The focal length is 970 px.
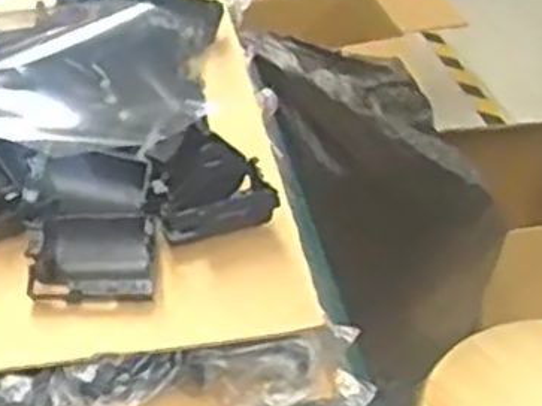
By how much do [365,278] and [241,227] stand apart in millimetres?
476

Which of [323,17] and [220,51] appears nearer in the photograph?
[220,51]

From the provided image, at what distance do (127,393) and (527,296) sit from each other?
764mm

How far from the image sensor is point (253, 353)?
536mm

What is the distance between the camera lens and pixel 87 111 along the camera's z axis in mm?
673

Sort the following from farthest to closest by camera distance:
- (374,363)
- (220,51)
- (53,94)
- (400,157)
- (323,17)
(323,17), (374,363), (400,157), (220,51), (53,94)

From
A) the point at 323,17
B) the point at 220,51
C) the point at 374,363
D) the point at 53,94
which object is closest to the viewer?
the point at 53,94

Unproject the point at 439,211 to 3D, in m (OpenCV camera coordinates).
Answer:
(0.167, 0.008, 0.963)

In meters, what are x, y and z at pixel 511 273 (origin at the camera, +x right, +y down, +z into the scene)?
(0.294, 0.087, 1.200)

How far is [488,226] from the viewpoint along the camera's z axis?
0.965 m

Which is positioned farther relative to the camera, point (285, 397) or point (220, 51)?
point (220, 51)

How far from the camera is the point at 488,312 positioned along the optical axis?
3.908ft

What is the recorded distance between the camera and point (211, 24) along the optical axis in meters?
0.781

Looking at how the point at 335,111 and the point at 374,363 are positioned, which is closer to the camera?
the point at 335,111

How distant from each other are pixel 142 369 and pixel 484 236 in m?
0.523

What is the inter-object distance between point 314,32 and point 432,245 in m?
1.140

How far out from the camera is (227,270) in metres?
0.575

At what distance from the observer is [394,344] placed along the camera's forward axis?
3.523 feet

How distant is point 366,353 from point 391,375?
3.8 cm

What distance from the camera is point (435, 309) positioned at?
104.5 centimetres

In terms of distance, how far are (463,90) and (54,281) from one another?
182.9cm

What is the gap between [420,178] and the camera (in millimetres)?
940

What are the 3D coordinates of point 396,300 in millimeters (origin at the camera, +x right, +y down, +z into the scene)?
(134, 105, 1046)
